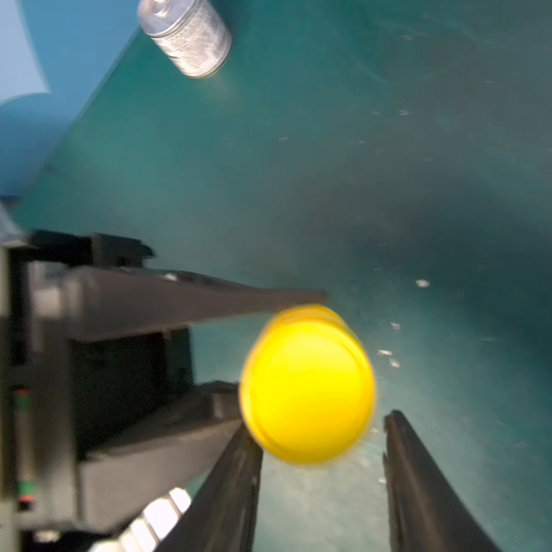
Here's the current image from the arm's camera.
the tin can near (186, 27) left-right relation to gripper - Left
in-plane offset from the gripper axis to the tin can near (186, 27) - 14 centimeters left; 14 centimeters up
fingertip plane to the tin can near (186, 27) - 33 centimeters
